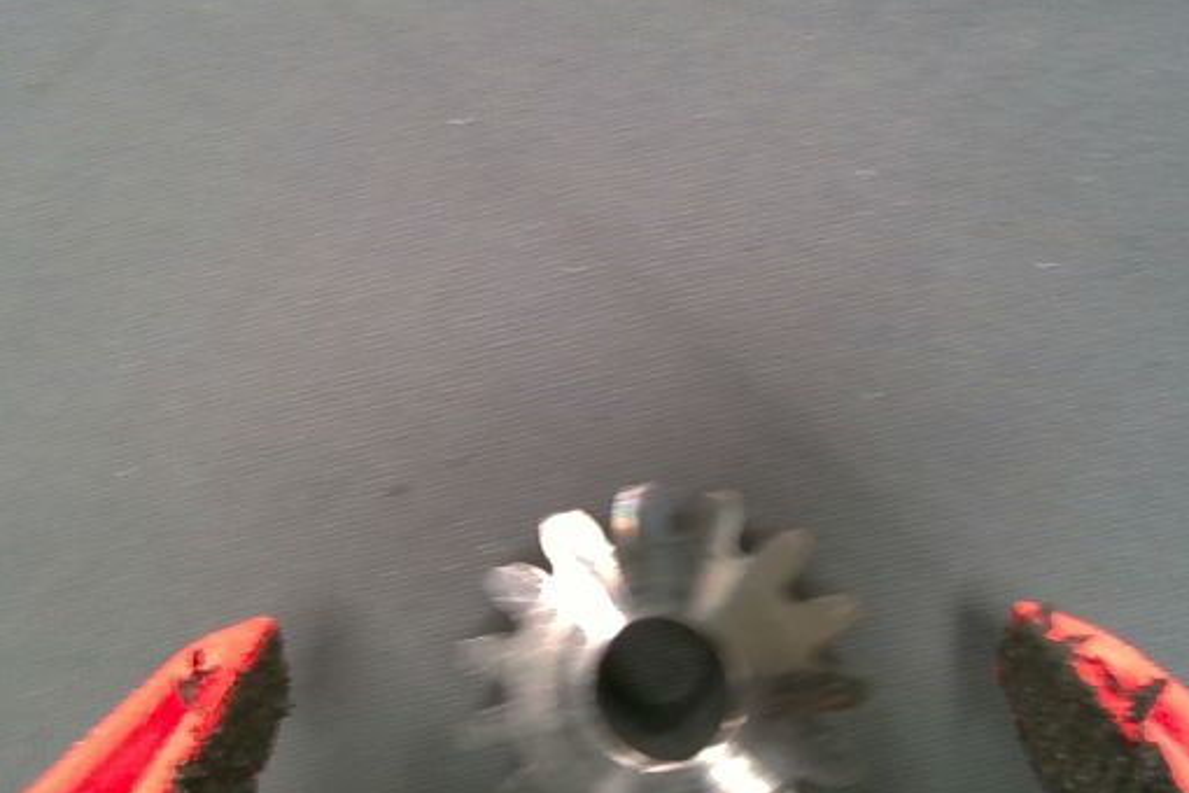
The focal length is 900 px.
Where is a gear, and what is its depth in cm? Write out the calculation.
Location: (667, 679)
Edges: (502, 703), (846, 674)
Size in pixels = √((846 - 502)² + (703 - 674)²) = 345 px
Actual size ≈ 3.6 cm
Depth = focal length × actual size / size in pixels = 900 × 3.6 / 345 = 9.4 cm
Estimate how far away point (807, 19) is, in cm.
11.8
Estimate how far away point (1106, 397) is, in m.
0.113
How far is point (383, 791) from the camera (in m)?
0.110
